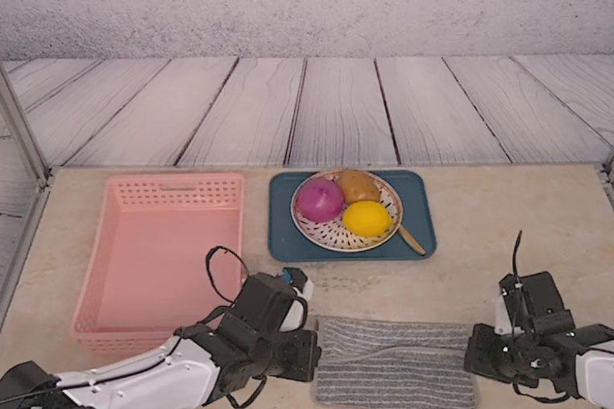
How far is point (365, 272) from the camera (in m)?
1.075
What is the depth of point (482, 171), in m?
1.244
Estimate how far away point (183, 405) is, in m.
0.608
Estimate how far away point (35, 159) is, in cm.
123.7
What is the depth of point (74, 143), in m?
1.234
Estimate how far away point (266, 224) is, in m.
1.139
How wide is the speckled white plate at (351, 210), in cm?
18.7
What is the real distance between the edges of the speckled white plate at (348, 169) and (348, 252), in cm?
16.0
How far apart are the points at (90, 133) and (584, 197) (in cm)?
98.9
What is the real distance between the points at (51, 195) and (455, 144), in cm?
81.8
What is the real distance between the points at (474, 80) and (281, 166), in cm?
41.3
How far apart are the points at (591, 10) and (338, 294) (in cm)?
63.4
